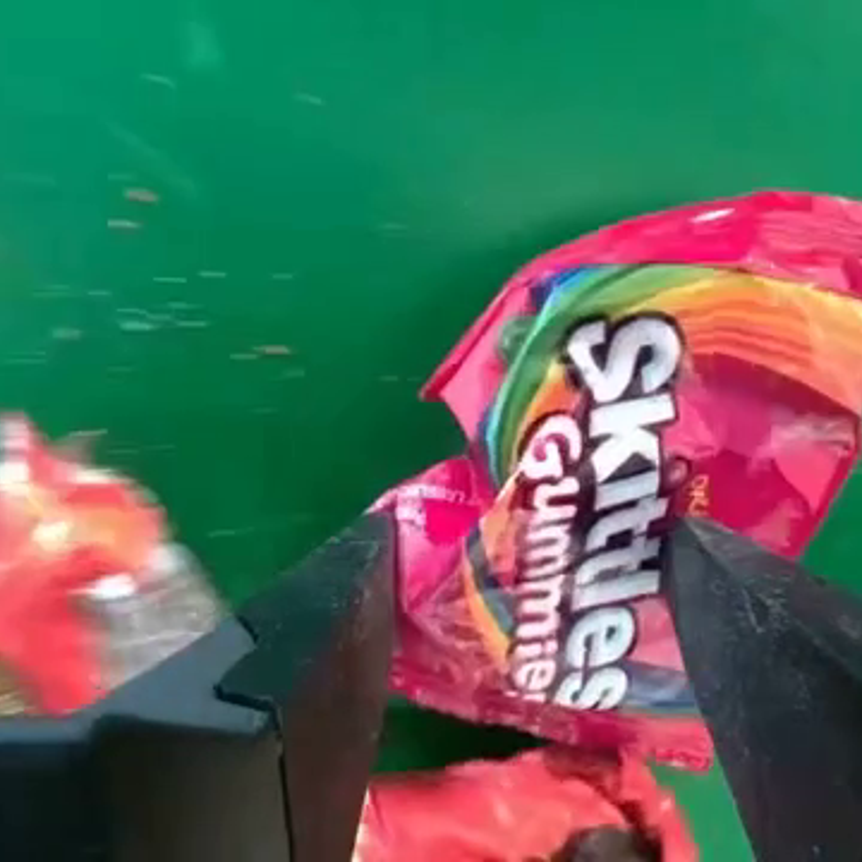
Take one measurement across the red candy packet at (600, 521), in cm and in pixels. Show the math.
True size ≈ 7.8 cm
Edge pixels: (518, 726), (730, 200)
Size in pixels = √((730 − 518)² + (726 − 200)²) = 567 px
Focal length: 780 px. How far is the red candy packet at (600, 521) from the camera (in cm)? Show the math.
Depth = focal length × true size / size in pixels = 780 × 7.8 / 567 = 10.7 cm
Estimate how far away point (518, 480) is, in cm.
10.1
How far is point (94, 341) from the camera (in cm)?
11.1
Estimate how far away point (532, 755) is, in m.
0.118
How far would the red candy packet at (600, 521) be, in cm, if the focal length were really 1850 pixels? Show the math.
Depth = focal length × true size / size in pixels = 1850 × 7.8 / 567 = 25.4 cm
